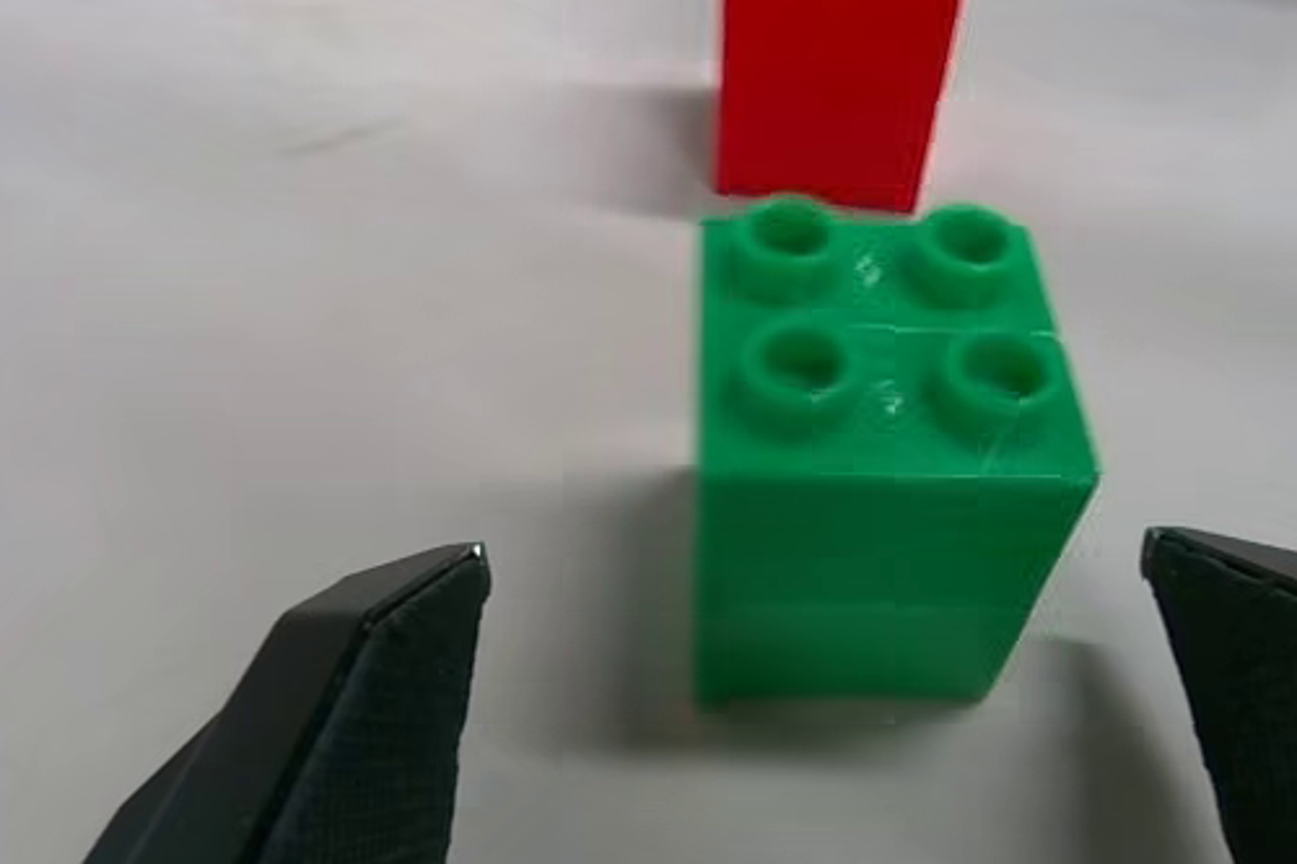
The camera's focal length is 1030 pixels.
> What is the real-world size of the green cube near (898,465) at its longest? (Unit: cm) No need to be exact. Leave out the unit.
5
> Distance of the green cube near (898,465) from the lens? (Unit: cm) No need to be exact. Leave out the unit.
8
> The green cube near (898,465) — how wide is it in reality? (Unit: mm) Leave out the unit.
33
